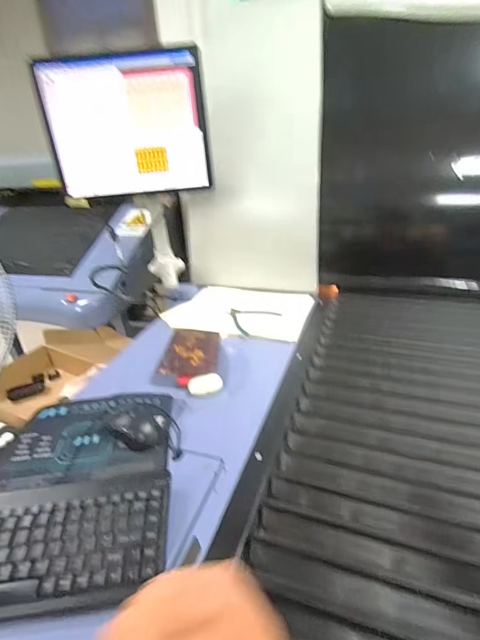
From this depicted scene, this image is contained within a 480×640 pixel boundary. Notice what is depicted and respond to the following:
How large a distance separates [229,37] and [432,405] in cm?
104.0

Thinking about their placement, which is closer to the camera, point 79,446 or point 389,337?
point 79,446

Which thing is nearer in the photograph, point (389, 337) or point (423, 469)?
point (423, 469)

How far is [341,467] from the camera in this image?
52.6 centimetres

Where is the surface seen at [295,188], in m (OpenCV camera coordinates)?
(0.142, -0.335, 0.960)

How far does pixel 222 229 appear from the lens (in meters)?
1.012

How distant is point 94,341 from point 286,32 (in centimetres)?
127.7

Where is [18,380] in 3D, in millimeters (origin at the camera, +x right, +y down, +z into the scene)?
(-726, 199, 1233)

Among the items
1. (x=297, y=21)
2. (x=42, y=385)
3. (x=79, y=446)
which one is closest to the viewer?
(x=79, y=446)

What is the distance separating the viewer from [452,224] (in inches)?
66.45

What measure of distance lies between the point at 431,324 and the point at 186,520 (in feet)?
2.153

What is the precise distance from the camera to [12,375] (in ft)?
3.986

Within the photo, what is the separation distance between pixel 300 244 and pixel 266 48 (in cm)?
51.7

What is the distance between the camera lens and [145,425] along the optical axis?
23.22 inches

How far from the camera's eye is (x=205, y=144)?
88.8cm

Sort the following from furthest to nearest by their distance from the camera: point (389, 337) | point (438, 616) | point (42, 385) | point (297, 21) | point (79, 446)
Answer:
point (42, 385)
point (297, 21)
point (389, 337)
point (79, 446)
point (438, 616)

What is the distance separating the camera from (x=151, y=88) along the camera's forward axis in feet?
2.748

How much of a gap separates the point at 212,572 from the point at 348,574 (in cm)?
30.7

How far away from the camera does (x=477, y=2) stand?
3.225 feet

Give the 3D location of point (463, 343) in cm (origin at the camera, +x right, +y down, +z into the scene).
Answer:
(45.7, 4.7, 77.0)

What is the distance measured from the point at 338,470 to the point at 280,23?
110.0 centimetres

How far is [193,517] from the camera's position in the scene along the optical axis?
0.465 meters

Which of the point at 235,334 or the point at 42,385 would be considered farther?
the point at 42,385
